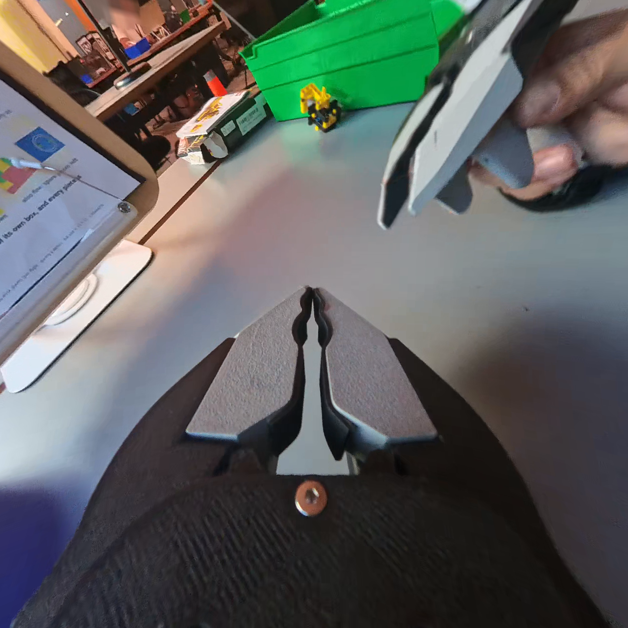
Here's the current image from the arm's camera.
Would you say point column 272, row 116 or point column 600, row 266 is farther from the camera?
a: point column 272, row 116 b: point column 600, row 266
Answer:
a
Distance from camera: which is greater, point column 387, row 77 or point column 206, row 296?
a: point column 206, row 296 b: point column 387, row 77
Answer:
b
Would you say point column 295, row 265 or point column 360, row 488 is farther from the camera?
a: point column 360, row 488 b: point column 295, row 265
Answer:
b
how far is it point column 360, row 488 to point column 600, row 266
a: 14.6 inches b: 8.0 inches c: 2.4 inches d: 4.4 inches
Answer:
b
